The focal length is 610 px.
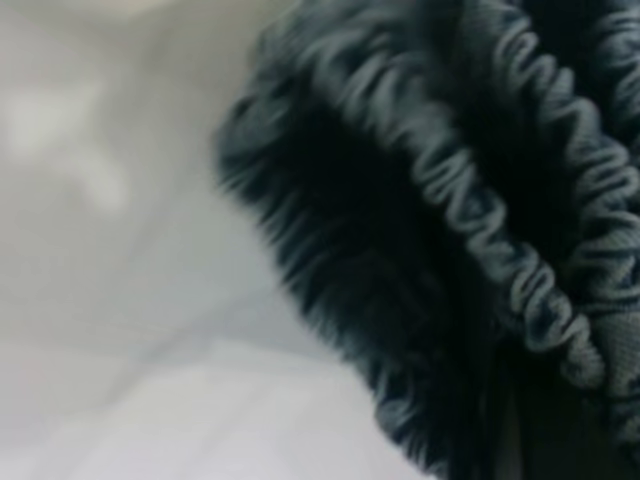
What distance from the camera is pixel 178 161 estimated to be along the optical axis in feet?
0.659

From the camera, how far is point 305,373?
24.8 centimetres

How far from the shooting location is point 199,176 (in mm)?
206

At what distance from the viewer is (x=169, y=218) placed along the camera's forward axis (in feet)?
0.665

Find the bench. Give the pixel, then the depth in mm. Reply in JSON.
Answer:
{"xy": [120, 299], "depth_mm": 198}

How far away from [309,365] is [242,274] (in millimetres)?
52

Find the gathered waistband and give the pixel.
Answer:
(480, 221)

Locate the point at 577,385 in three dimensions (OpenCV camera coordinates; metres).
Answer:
(0.044, 0.024, 0.108)

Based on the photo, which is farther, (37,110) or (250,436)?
(250,436)

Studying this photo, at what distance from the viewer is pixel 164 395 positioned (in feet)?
0.701

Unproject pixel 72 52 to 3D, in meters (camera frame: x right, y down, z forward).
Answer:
(-0.072, -0.055, 0.176)

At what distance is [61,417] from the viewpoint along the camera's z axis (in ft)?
0.636

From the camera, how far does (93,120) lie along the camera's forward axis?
0.600 feet

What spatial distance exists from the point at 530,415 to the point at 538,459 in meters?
0.013

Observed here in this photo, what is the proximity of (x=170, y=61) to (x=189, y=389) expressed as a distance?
0.367ft

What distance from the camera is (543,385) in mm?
105
